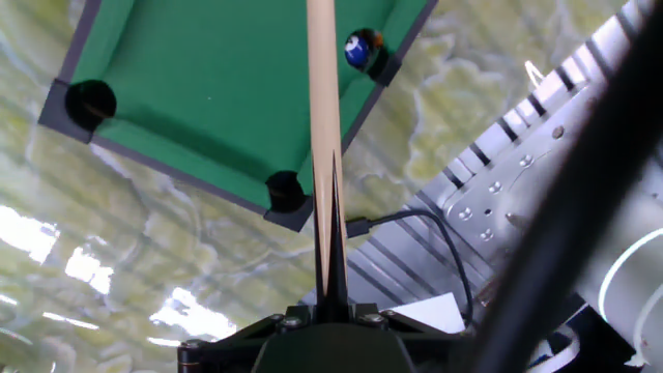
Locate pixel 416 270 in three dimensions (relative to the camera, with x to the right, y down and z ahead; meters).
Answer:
(0.102, 0.098, 0.589)

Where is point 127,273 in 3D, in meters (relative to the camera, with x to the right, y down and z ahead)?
(-0.223, 0.086, 0.505)

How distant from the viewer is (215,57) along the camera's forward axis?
15.73 inches

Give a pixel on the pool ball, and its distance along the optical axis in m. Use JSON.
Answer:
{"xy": [358, 48], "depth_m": 0.408}

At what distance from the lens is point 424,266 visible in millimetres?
589

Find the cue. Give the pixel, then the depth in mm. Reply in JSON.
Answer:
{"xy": [324, 124], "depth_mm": 169}

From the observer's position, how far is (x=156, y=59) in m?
0.389

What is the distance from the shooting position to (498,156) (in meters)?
0.548

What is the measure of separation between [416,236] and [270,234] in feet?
0.585

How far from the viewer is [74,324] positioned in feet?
1.678

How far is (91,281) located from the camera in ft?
1.640

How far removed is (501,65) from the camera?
20.42 inches

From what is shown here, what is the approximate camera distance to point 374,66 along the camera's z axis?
0.417 meters

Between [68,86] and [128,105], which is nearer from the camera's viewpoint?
[68,86]

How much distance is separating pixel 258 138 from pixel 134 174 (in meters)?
0.140

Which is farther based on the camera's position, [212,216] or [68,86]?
[212,216]

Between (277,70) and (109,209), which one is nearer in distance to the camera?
(277,70)

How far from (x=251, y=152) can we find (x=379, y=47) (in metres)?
0.150
